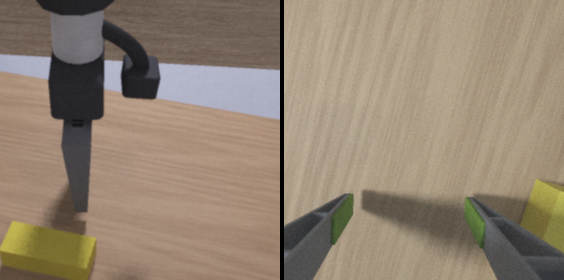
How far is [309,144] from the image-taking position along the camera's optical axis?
13.7 cm

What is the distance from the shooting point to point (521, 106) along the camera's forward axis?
140 mm

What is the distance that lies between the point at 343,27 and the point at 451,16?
61 millimetres

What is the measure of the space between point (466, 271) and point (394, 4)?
16.6 centimetres

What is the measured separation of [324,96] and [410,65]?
53mm

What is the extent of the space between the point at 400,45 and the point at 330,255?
0.134 meters

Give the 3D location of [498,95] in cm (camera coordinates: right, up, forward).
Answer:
(4.3, 2.6, 13.8)

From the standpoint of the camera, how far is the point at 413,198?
143mm

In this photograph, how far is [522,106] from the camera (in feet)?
0.458

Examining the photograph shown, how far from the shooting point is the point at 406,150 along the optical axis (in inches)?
5.50

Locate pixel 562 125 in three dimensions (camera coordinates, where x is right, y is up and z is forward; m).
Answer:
(0.082, 0.009, 0.141)

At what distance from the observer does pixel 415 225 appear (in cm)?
14.5

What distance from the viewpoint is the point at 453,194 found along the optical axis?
14.3cm

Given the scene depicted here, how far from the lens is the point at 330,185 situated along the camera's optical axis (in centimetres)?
14.0

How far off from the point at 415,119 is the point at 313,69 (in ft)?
0.215

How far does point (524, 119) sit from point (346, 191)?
0.114 metres

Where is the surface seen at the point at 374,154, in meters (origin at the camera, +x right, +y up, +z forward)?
(-0.029, -0.009, 0.139)

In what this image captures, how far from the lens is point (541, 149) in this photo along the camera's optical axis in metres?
0.142
